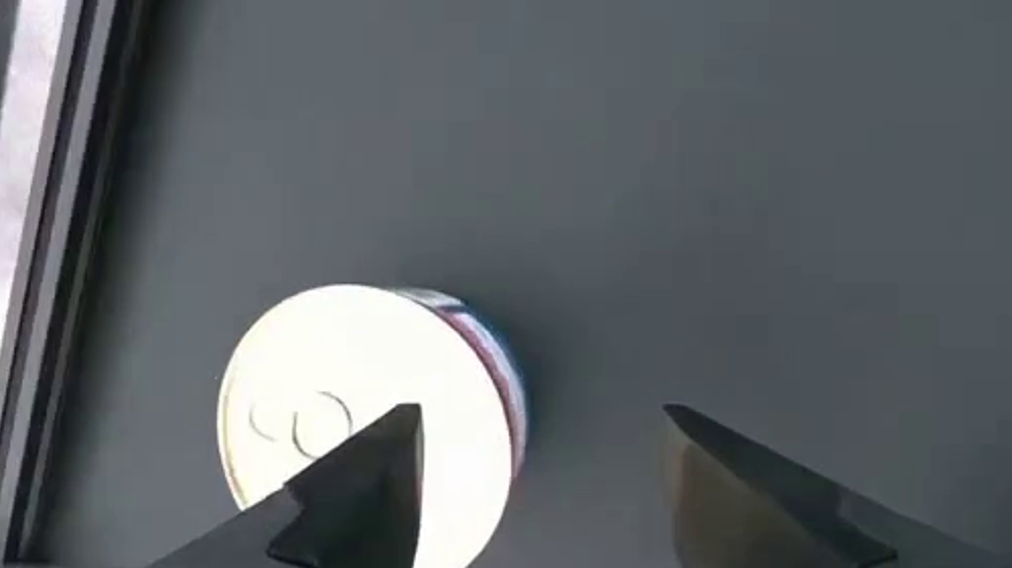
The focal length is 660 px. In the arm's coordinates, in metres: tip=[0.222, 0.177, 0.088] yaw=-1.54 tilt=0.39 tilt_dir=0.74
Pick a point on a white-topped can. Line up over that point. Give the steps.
White-topped can: pixel (315, 394)
Where the gripper would land: (594, 377)
Gap right in the image ≈ -0.066 m
Gap up in the image ≈ -0.001 m
Image right, in the arm's axes = (cos(yaw), sin(yaw)) = (cos(-1.54), sin(-1.54)) = (0.031, -1.000)
Image up, in the arm's axes = (-sin(yaw), cos(yaw)) = (1.000, 0.031)
Move = gap right × image right + gap up × image up = -0.066 × (0.031, -1.000) + (-0.001) × (1.000, 0.031) = (-0.003, 0.066) m
New position = tip + move = (0.222, 0.177) + (-0.003, 0.066) = (0.219, 0.243) m
Length of the move = √((-0.003)² + 0.066²) = 0.066 m
Lined up to begin with (within 0.02 m)? 0.066 ≥ 0.02, so no
